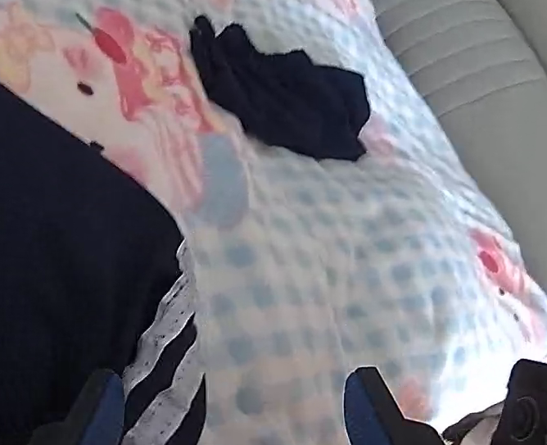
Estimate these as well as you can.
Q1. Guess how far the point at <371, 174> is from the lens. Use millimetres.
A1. 522mm

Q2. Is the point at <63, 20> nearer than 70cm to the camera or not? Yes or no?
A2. yes

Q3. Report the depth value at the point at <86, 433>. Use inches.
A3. 3.4in

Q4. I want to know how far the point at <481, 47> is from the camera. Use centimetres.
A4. 87.2cm

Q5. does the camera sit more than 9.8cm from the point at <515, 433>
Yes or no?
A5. yes

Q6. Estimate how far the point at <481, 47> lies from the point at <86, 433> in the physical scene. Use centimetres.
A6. 97.4cm

